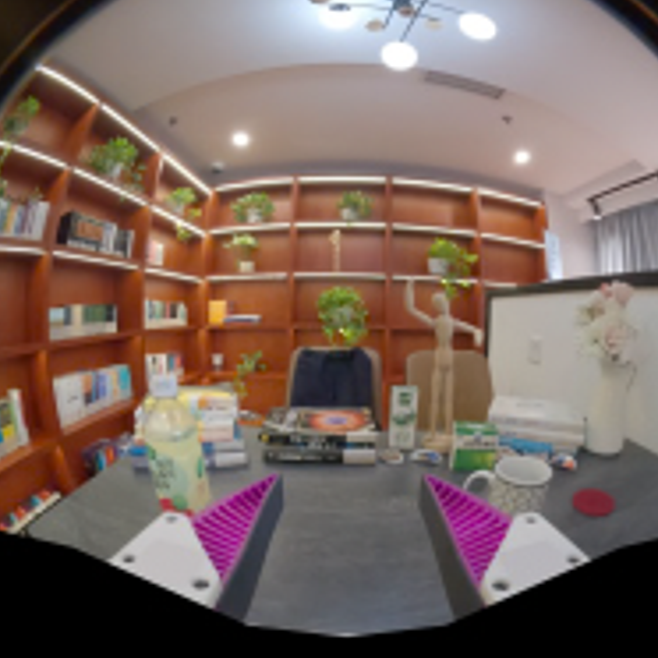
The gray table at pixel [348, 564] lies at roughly twenty-seven centimetres from the camera.
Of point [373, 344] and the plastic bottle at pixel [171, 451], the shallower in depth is the plastic bottle at pixel [171, 451].
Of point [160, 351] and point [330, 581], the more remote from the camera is point [160, 351].
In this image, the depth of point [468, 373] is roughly one hundred nineteen centimetres.
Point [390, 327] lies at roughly two hundred fifty-four centimetres from the camera.
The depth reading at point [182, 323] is two hundred sixty centimetres.
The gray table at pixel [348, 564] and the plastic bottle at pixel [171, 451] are twenty-three centimetres apart.
